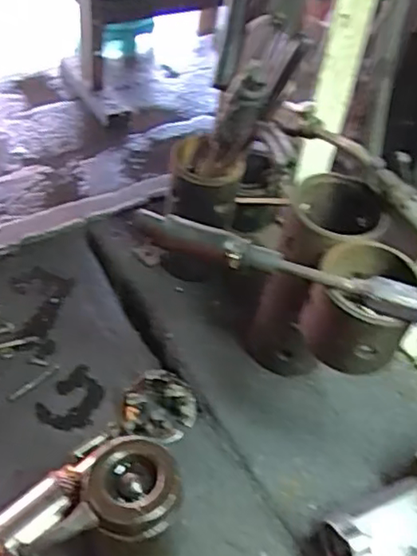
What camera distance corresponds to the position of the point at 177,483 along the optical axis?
0.513 m

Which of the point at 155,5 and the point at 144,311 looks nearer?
the point at 144,311

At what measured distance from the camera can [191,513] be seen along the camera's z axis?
0.600 m

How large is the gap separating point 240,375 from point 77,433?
0.617ft

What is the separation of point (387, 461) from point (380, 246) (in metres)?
0.240

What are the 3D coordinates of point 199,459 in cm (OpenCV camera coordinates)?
(-0.9, 18.7, 63.7)

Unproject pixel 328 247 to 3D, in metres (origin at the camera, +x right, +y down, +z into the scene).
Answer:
(0.105, -0.027, 0.527)

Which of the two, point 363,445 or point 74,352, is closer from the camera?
point 363,445

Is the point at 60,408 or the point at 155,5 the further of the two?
the point at 155,5

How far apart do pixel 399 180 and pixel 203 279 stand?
301 mm

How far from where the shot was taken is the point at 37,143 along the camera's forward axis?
2.721 metres

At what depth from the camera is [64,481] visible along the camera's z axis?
1.816 feet

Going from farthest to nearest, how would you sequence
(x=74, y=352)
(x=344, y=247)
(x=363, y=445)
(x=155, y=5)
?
(x=155, y=5) → (x=74, y=352) → (x=363, y=445) → (x=344, y=247)

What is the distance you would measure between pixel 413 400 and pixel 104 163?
85.92 inches

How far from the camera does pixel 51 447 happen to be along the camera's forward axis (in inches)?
24.62

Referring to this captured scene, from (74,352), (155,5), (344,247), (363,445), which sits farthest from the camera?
(155,5)

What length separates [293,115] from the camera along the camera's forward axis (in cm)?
65.0

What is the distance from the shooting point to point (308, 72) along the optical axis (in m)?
0.672

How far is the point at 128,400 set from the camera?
643 millimetres

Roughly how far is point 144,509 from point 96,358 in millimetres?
265

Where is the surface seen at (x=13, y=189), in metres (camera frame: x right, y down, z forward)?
(-0.818, -0.371, 2.533)

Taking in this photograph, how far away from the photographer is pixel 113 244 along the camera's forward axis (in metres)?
0.814

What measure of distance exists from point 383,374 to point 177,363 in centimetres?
24.0
